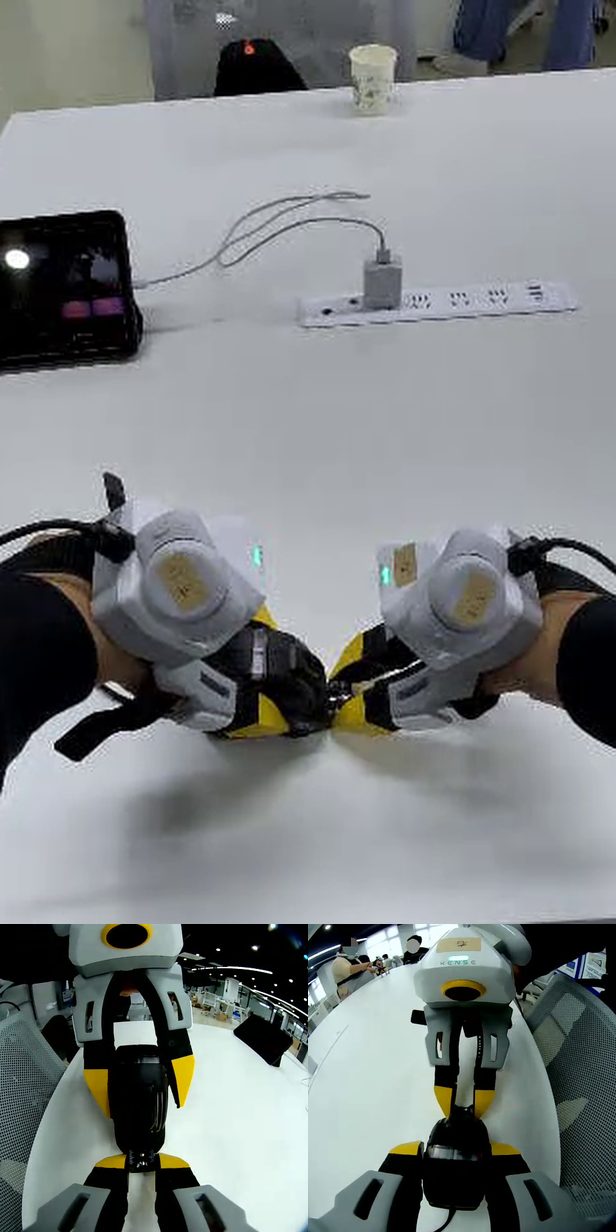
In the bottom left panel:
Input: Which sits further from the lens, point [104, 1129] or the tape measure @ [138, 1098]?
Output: Point [104, 1129], I'd say.
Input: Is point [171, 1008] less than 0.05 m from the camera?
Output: No.
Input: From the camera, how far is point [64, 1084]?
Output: 0.190 m from the camera.
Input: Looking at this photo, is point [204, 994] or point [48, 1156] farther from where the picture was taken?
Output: Point [204, 994], I'd say.
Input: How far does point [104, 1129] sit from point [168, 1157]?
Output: Somewhere around 0.081 m.
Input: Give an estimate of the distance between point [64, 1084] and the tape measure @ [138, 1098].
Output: Roughly 0.167 m.
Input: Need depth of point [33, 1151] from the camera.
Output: Point [33, 1151] sits about 0.097 m away.
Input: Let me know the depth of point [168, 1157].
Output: About 0.093 m.
